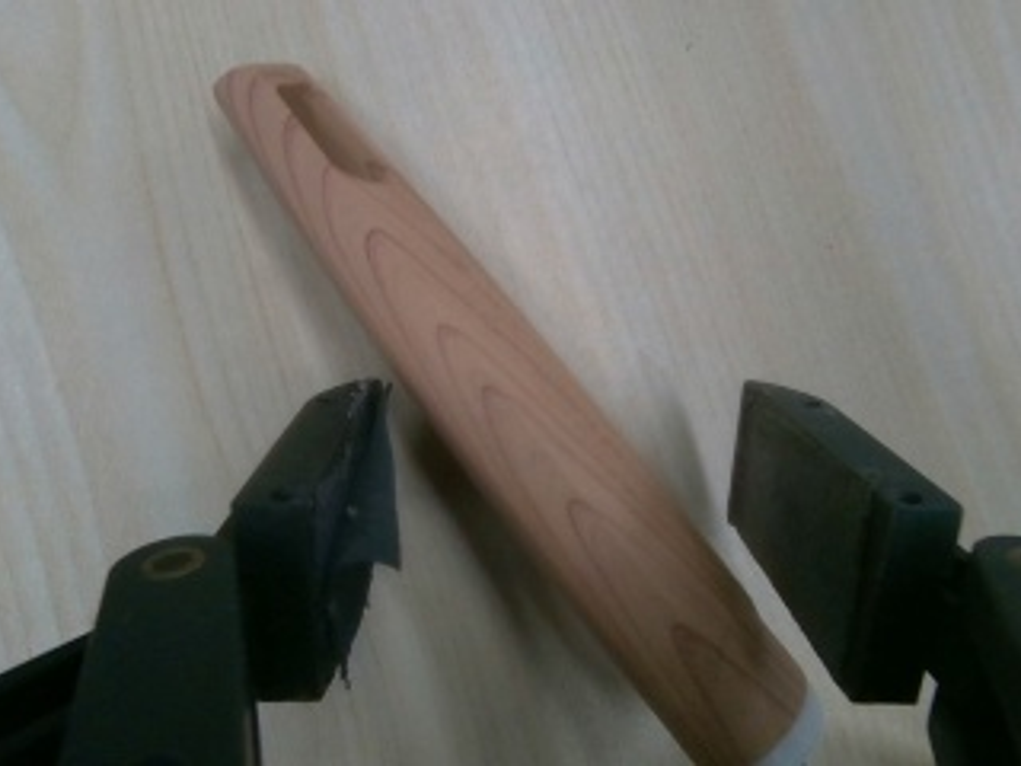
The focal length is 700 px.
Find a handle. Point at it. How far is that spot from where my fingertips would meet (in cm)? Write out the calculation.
Where the fingertips would meet: at (551, 423), depth ≈ 11.2 cm
Handle: at (566, 480), depth ≈ 9.0 cm
Forward = object depth − fingertip depth = 9.0 − 11.2 = -2.2 cm
Right of the fingertips ≈ 0.0 cm
Down from the fingertips ≈ 0.6 cm
Distance = √(forward² + right² + down²) = √((-2.2)² + 0.0² + 0.6²) = 2.3 cm
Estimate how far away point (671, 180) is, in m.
0.126
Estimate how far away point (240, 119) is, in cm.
10.4
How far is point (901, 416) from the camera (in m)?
0.126
